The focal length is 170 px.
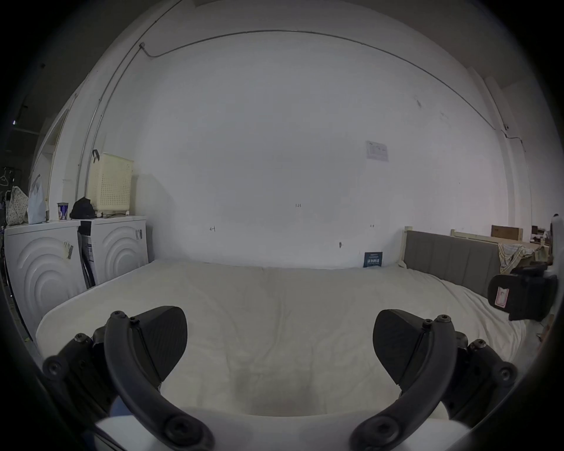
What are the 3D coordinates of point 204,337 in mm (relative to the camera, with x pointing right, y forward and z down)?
(-238, 403, 339)

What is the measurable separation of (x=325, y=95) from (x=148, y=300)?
1850mm

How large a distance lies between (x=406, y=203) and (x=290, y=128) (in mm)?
1182

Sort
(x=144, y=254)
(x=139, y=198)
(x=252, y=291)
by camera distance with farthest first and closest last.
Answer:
(x=139, y=198) > (x=144, y=254) > (x=252, y=291)

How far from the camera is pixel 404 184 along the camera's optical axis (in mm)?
1203

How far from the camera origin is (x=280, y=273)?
1042 millimetres

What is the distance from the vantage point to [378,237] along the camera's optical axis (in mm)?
1231

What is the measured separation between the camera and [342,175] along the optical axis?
119.9 centimetres

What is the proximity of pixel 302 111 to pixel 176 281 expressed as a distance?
1495mm

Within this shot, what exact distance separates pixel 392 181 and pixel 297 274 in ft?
3.606

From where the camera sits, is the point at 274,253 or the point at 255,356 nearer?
the point at 255,356

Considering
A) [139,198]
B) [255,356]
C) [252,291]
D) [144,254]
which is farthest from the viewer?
[139,198]

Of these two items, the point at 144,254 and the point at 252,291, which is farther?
the point at 144,254

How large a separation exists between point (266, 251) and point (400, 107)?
1948 millimetres

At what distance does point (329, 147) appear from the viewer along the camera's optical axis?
3.884ft

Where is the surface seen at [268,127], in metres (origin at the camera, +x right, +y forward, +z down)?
(-0.108, 1.170, -0.783)

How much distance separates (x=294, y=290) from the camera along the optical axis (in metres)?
0.799

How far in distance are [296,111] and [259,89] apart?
40.8 centimetres

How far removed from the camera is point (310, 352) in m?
0.383

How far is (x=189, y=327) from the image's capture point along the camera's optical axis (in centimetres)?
43.1

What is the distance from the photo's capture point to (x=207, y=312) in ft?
1.761

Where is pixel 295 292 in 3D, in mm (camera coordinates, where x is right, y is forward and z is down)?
(64, 771, 323)
